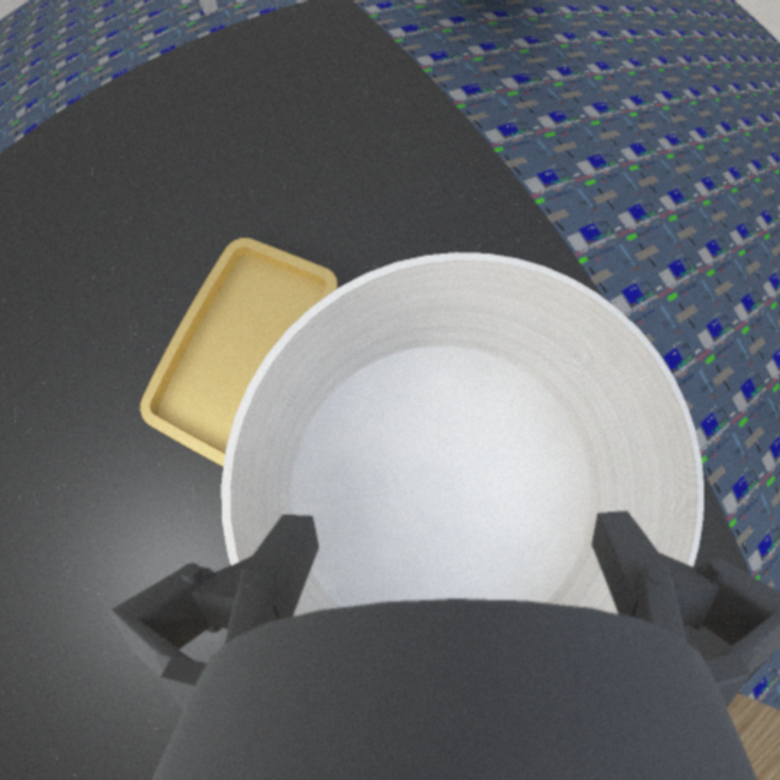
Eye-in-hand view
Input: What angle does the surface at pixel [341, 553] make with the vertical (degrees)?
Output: 90
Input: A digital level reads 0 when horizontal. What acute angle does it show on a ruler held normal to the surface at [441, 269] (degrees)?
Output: 1
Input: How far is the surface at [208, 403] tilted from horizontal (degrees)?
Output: 0
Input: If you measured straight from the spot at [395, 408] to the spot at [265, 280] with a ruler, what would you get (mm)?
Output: 150
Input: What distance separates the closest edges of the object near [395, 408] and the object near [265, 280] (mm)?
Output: 19
